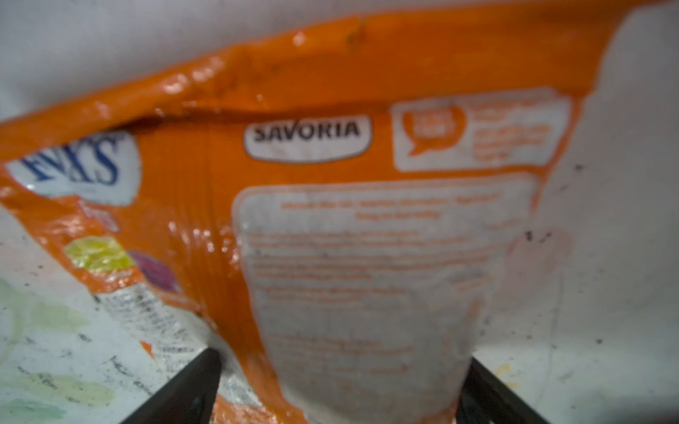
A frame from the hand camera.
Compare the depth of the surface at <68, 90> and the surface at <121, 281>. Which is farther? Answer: the surface at <121, 281>
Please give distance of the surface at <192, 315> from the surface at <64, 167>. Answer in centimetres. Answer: ~5.4 cm
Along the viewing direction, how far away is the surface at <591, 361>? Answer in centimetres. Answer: ~9.9 cm
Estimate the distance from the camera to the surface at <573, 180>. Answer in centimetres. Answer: ~6.7 cm
